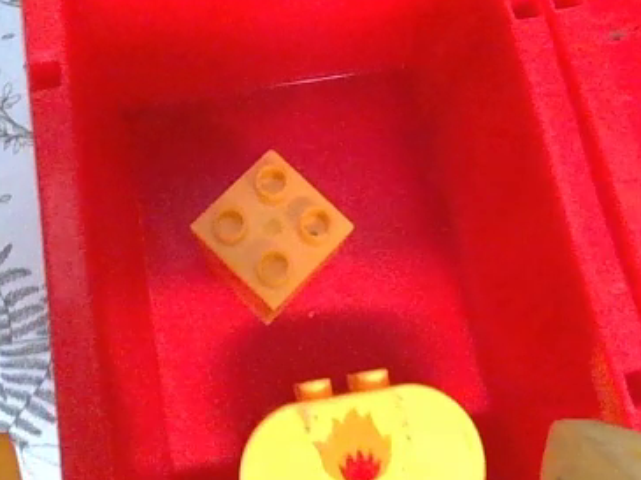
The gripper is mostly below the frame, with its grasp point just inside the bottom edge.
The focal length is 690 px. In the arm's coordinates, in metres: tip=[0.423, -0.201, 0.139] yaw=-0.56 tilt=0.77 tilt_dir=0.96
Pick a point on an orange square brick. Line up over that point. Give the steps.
Orange square brick: pixel (271, 227)
Spot straight below the gripper: (261, 448)
Offset right in the image ~ 0.003 m
Offset up in the image ~ 0.056 m
Image right, in the arm's axes = (cos(yaw), sin(yaw)) = (cos(-0.56), sin(-0.56)) = (0.847, -0.531)
Image up, in the arm's axes = (-sin(yaw), cos(yaw)) = (0.531, 0.847)
Move = offset right * image right + offset up * image up = 0.003 * (0.847, -0.531) + 0.056 * (0.531, 0.847) = (0.032, 0.046) m
Target = tip + move = (0.423, -0.201) + (0.032, 0.046) = (0.455, -0.155) m
Distance to move = sqrt(0.032**2 + 0.046**2) = 0.056 m
Lined up before the move (within 0.02 m)? 0.056 >= 0.02, so no
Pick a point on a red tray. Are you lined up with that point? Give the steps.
Red tray: pixel (369, 41)
Spot straight below the gripper: (261, 448)
Offset right in the image ~ 0.034 m
Offset up in the image ~ 0.118 m
Image right, in the arm's axes = (cos(yaw), sin(yaw)) = (cos(-0.56), sin(-0.56)) = (0.847, -0.531)
Image up, in the arm's axes = (-sin(yaw), cos(yaw)) = (0.531, 0.847)
Move = offset right * image right + offset up * image up = 0.034 * (0.847, -0.531) + 0.118 * (0.531, 0.847) = (0.091, 0.082) m
Target = tip + move = (0.423, -0.201) + (0.091, 0.082) = (0.514, -0.119) m
Distance to move = sqrt(0.091**2 + 0.082**2) = 0.122 m
Lined up (within 0.02 m)? 0.122 >= 0.02, so no
